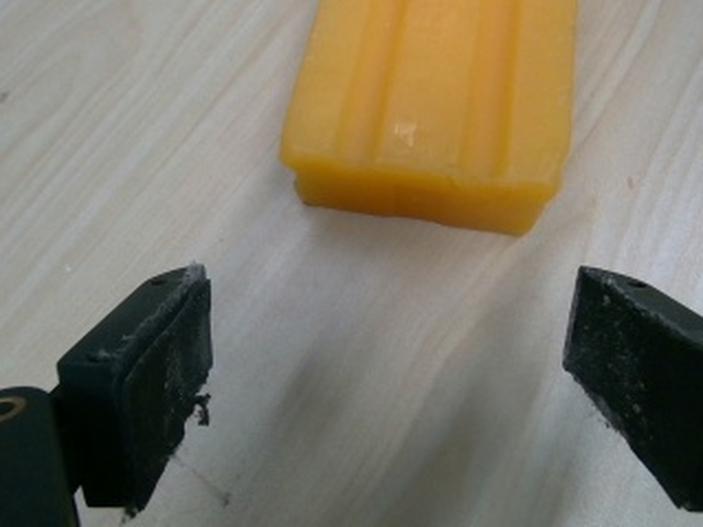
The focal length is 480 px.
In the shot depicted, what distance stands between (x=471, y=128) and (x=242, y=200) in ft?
0.242

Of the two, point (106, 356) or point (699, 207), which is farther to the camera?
point (699, 207)

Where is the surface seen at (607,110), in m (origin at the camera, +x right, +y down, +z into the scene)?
(0.081, -0.048, 0.150)

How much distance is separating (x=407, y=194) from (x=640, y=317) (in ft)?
0.210

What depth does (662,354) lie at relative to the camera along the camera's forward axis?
0.073m

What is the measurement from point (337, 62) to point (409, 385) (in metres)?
0.088

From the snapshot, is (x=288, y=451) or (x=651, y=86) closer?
(x=288, y=451)

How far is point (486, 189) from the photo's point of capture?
0.115 meters

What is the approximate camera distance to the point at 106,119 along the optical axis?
0.167 m

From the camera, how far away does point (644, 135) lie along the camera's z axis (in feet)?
0.481

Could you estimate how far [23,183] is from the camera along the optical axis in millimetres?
162

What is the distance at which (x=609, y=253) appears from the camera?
13.6 centimetres

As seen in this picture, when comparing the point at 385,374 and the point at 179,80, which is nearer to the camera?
the point at 385,374

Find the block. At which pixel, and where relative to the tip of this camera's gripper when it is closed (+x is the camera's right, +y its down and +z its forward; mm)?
(431,104), offset (12, -48, 7)

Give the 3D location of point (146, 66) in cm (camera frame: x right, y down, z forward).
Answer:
(-7.5, -7.2, 17.3)

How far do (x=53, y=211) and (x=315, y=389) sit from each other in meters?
0.106

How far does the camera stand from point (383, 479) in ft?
0.400

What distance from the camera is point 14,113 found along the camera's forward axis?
0.172m
